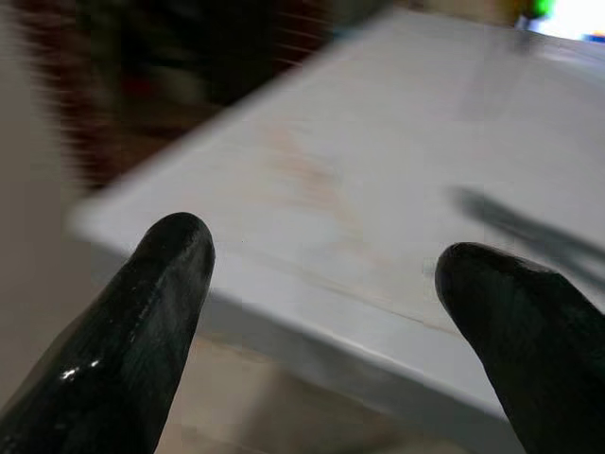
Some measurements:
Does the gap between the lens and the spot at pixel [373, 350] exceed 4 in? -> yes
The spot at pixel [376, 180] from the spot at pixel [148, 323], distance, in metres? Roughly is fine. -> roughly 0.23 m
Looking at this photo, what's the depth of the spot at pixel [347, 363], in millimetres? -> roughly 177 mm
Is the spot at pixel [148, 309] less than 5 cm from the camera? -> no
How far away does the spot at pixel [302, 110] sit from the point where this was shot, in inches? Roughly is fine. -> roughly 14 in
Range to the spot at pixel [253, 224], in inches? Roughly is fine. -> roughly 9 in
